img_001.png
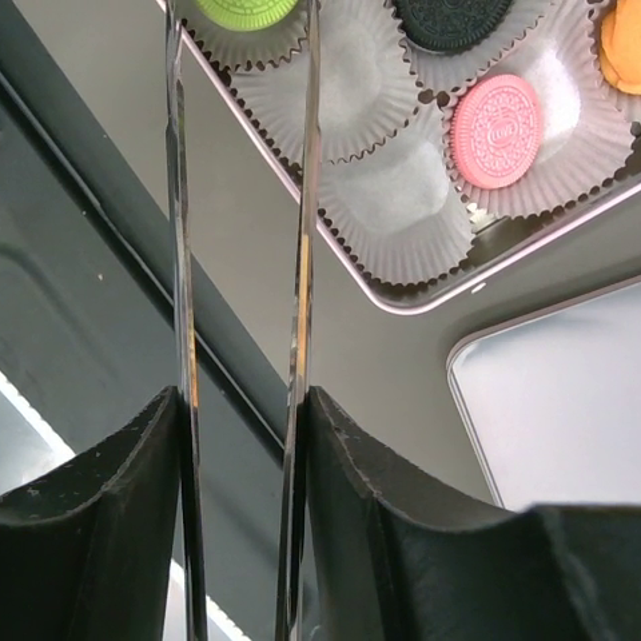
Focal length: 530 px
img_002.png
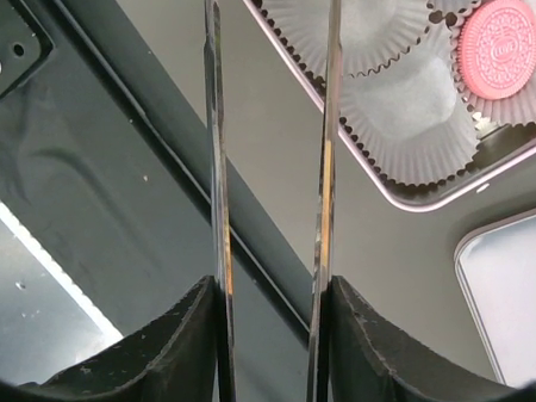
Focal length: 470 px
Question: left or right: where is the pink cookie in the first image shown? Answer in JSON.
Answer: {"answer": "right"}

